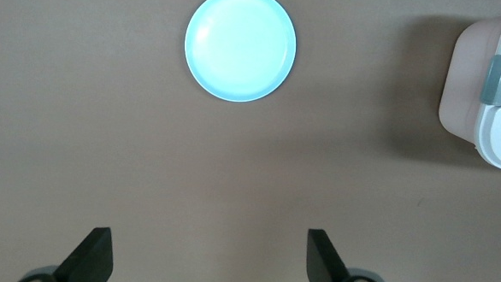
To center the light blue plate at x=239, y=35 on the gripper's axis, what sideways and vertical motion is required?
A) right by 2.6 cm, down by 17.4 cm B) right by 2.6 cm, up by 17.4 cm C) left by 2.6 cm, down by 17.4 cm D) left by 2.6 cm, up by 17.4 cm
B
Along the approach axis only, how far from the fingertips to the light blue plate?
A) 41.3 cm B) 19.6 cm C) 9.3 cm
A
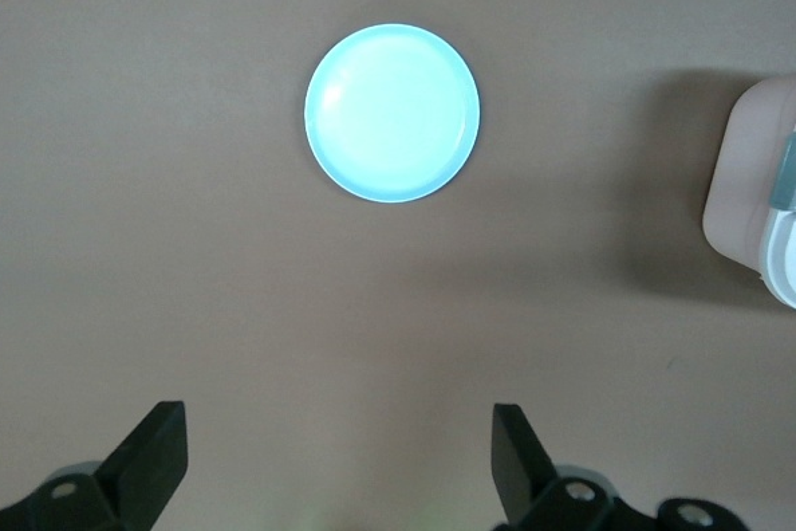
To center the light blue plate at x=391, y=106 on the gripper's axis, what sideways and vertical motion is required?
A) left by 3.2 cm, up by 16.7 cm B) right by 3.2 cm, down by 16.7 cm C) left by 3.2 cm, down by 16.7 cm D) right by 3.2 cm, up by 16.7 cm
D
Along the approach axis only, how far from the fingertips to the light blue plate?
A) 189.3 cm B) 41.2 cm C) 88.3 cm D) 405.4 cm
B
